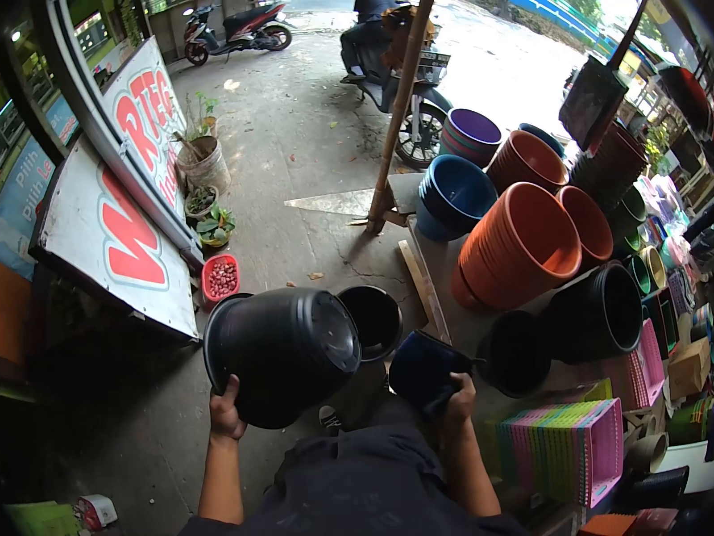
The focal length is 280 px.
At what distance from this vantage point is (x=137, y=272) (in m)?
0.808

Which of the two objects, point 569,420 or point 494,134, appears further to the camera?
point 494,134

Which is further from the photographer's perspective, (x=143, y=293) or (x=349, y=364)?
(x=143, y=293)

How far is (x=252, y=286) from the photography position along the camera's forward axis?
1.459m

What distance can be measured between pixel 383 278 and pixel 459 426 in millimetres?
1190

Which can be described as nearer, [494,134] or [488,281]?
[488,281]

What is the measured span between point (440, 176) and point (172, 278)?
1266 millimetres

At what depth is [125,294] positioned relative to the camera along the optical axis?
66.7 cm

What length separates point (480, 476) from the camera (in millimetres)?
327

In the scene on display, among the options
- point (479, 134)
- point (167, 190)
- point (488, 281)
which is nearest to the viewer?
point (488, 281)

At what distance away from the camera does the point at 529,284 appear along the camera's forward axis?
2.084ft

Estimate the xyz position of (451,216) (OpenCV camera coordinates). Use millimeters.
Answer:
(344, -187, 948)

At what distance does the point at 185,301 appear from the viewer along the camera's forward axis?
1.176 m

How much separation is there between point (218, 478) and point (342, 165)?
192.8 centimetres

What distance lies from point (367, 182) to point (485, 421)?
1560 millimetres

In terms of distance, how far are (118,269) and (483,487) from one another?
3.765 feet

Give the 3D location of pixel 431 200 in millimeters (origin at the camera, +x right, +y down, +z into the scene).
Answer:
(262, -238, 923)

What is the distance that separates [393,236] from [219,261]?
41.00 inches

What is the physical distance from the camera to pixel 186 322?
112.3 centimetres

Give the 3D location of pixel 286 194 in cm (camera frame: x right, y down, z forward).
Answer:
(-46.7, -49.3, 175.1)

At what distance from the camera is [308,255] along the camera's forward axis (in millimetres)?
1598

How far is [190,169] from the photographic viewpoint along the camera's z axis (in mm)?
1417

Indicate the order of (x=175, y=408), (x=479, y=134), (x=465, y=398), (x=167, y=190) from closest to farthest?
1. (x=465, y=398)
2. (x=479, y=134)
3. (x=175, y=408)
4. (x=167, y=190)
